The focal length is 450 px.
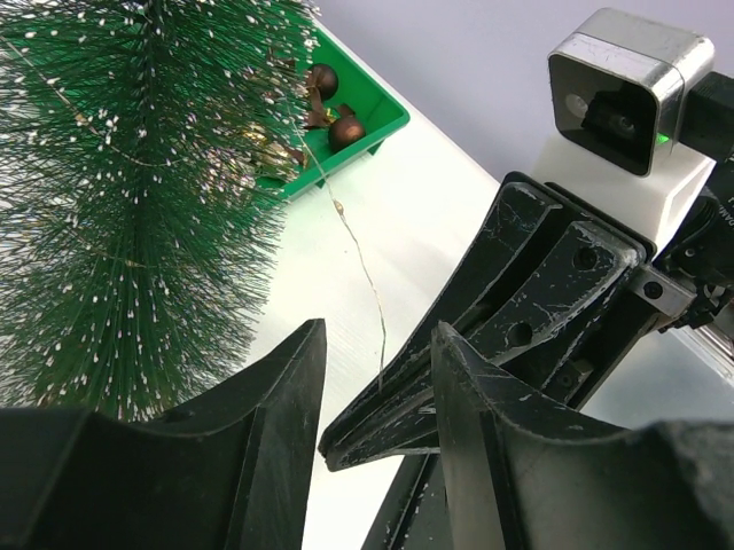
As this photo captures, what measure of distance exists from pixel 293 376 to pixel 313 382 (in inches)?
1.22

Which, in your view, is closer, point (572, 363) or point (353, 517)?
point (572, 363)

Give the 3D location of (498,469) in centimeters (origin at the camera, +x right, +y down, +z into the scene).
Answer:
(1.9, 2.9, 6.7)

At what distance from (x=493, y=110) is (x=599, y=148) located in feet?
2.147

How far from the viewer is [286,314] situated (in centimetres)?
41.4

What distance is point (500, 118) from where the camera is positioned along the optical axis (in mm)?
759

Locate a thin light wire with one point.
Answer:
[362, 264]

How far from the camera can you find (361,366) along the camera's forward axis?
1.399 ft

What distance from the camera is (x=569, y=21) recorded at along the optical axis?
63.7cm

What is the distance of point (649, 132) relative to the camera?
136 millimetres

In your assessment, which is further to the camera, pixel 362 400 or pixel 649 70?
pixel 362 400

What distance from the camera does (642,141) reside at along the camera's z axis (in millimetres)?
141

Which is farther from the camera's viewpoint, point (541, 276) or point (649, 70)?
point (541, 276)

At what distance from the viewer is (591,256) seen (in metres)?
0.146

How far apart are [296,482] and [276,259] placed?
1.155 feet

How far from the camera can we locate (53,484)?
3.3 centimetres

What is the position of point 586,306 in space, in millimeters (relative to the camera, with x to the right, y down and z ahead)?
(70, 10, 146)

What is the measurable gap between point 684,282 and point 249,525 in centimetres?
22.1
